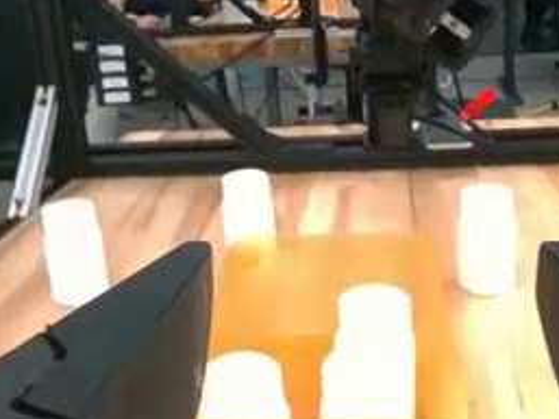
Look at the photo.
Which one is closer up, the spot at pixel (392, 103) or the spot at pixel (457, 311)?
the spot at pixel (457, 311)
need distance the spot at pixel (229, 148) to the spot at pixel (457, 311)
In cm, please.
~42.4 cm
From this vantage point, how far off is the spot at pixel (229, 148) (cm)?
~83.7 cm
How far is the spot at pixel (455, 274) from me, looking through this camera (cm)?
~52.9 cm
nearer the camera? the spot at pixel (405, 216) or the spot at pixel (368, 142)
the spot at pixel (405, 216)
